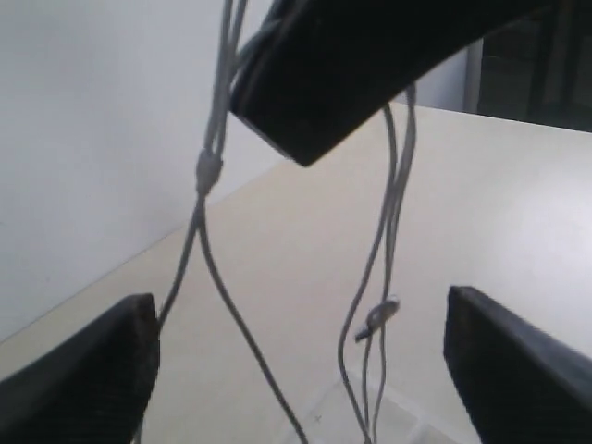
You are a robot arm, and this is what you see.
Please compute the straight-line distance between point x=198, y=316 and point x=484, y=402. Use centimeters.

50.7

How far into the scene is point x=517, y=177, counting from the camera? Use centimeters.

73.2

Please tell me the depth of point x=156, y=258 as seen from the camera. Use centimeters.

67.9

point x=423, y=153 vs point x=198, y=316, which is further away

point x=423, y=153

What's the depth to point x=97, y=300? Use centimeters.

62.0

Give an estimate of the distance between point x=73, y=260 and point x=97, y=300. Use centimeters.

6.2

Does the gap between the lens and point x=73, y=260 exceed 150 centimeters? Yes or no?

No.

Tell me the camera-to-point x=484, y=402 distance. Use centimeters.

9.9

